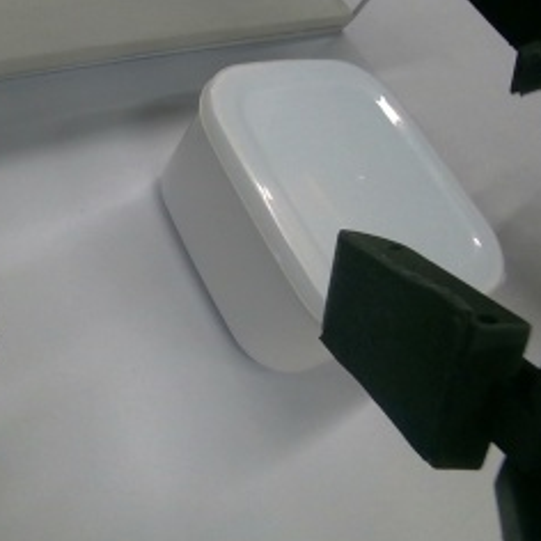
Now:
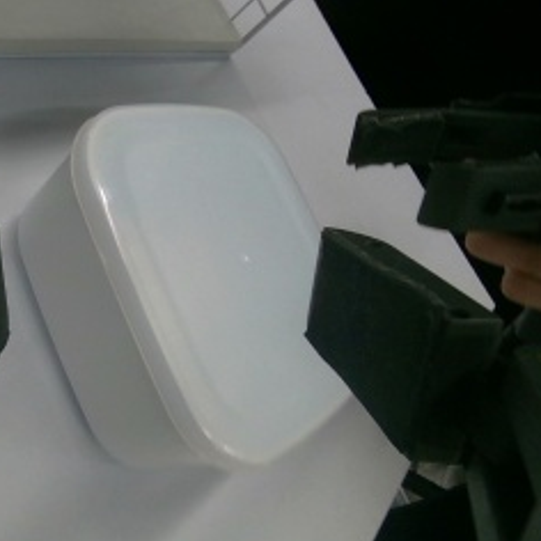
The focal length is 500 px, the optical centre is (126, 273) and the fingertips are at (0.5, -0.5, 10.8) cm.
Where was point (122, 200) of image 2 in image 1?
[245, 134]
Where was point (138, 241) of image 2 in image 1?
[261, 166]
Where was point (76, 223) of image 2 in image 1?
[209, 161]
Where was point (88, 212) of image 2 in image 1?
[219, 150]
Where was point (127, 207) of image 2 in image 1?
[249, 139]
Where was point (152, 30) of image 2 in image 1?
[262, 17]
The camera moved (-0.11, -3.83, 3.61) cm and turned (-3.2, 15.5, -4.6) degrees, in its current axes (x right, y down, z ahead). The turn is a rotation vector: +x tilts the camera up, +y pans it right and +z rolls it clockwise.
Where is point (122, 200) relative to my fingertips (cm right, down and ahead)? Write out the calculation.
Match in image 1: (245, 134)
Lens distortion: small
With the camera's turn undone = (245, 134) rotated by (3.2, -15.5, 4.6) degrees = (120, 112)
Shift in y = 112 − 200 = -88 px
Pixels from centre = 112 − 273 = -161 px
Depth = (focal length × move down − pixels from centre × move ahead) / shift = (500 × (-3.83) − (-161) × 3.61) / (-88) = (-1915 − (-581.21)) / (-88) = -1333.79 / (-88) = 15.2 cm
Right of the camera = (x − centre x) × depth / focal length = (122 − 126) × 15.2 / 500 = -0.1 cm
Down from the camera = (y − centre y) × depth / focal length = (200 − 273) × 15.2 / 500 = -2.2 cm
From the fingertips = (right, down, depth) − fingertips = (-0.1, -2.2, 15.2) − (0.5, -0.5, 10.8) = (-0.6, -1.7, 4.4) cm
Between the fingers? no
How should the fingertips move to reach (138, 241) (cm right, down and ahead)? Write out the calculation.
Match in image 1: (261, 166)
Lens distortion: small
With the camera's turn undone = (261, 166) rotated by (3.2, -15.5, 4.6) degrees = (132, 146)
Shift in y = 146 − 241 = -95 px
Pixels from centre = 146 − 273 = -127 px
Depth = (focal length × move down − pixels from centre × move ahead) / shift = (500 × (-3.83) − (-127) × 3.61) / (-95) = (-1915 − (-458.47)) / (-95) = -1456.53 / (-95) = 15.3 cm
Right of the camera = (x − centre x) × depth / focal length = (138 − 126) × 15.3 / 500 = 0.4 cm
Down from the camera = (y − centre y) × depth / focal length = (241 − 273) × 15.3 / 500 = -1.0 cm
From the fingertips = (right, down, depth) − fingertips = (0.4, -1.0, 15.3) − (0.5, -0.5, 10.8) = (-0.1, -0.5, 4.5) cm
Between the fingers? no
